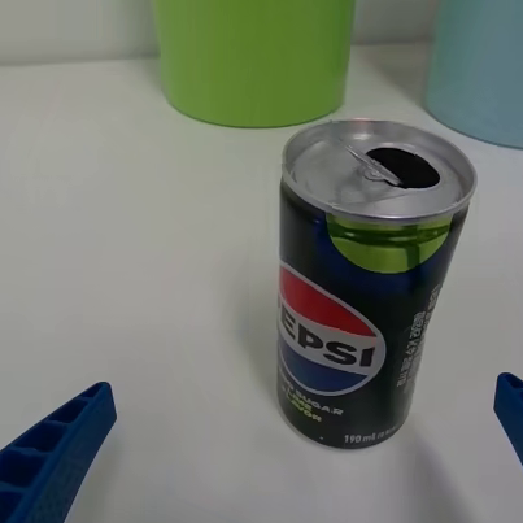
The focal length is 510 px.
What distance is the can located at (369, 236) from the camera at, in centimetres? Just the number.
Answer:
12.0
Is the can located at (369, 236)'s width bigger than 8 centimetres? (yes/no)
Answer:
no
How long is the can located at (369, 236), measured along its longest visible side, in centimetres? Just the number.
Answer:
10.7
